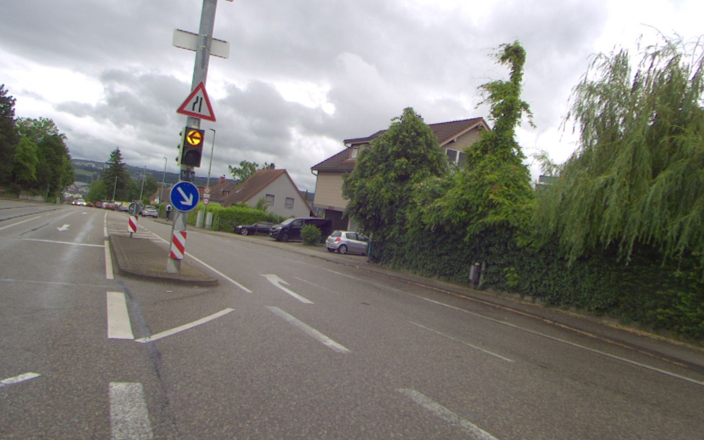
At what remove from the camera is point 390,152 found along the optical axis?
87.6ft

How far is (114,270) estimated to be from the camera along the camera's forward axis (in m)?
11.4

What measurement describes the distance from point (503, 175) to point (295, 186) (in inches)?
1601

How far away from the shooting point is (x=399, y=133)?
2734cm

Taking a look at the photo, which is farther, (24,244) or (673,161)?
(24,244)

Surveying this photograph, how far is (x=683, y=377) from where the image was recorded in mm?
9216

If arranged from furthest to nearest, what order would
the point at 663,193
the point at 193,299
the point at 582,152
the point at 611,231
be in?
the point at 582,152 → the point at 611,231 → the point at 663,193 → the point at 193,299

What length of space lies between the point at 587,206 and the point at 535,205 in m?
3.94

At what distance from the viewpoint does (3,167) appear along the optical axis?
6750 centimetres

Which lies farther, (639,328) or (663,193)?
(639,328)

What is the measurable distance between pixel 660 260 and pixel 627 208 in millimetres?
1843

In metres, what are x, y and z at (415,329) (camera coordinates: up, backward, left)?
(-1.92, -9.86, -1.17)

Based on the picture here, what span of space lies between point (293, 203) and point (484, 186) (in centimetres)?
4049

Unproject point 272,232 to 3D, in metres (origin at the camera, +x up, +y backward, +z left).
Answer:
(-0.97, -41.59, 6.11)

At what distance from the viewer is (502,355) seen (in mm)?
8507

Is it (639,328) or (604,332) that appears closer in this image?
(604,332)

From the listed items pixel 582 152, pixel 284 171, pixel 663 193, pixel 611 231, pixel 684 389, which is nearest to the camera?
pixel 684 389

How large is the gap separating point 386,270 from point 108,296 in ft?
59.7

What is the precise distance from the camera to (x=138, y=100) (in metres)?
10.7

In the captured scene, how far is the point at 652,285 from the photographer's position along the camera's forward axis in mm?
14069

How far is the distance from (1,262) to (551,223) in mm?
13499

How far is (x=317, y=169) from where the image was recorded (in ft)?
152

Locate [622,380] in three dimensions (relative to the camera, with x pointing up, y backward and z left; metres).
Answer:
(-2.27, -7.89, -3.96)
